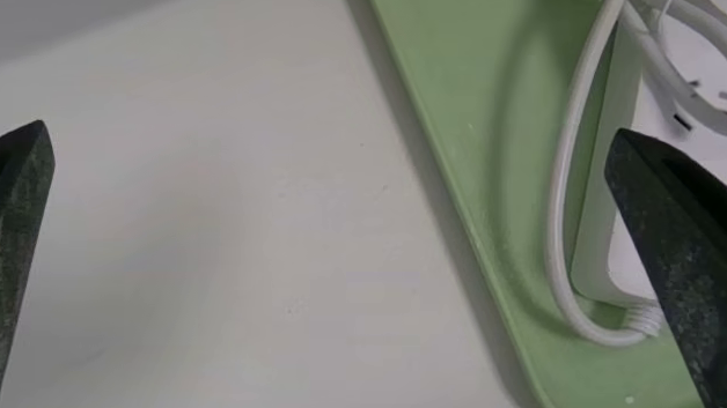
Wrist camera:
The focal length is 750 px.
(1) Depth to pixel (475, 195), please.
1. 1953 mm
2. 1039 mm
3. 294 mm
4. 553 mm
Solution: 3
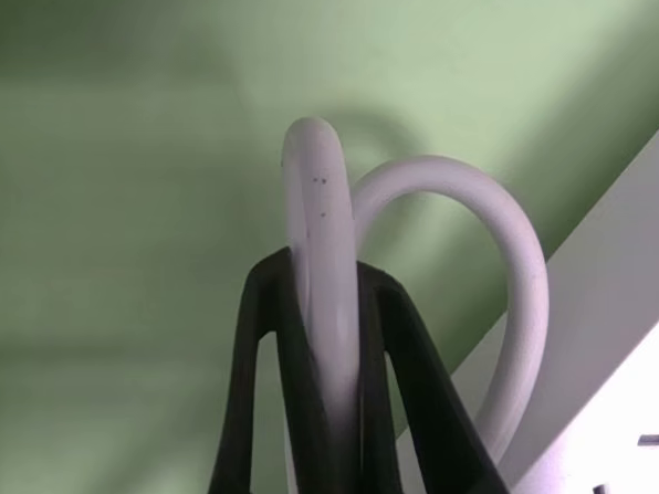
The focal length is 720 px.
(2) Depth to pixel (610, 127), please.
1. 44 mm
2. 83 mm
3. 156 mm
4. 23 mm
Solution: 3
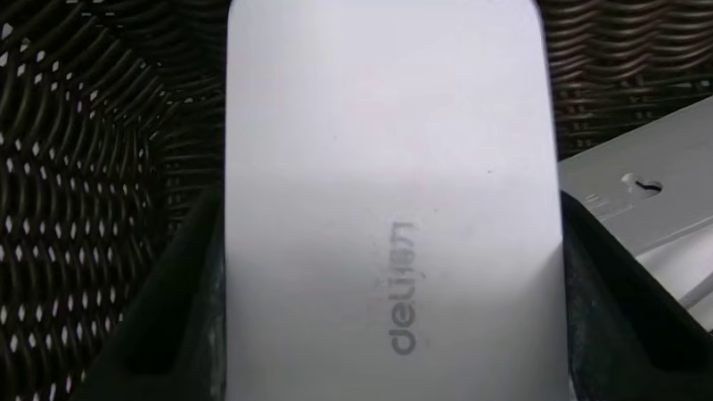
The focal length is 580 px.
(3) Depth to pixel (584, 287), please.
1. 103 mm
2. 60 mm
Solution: 1
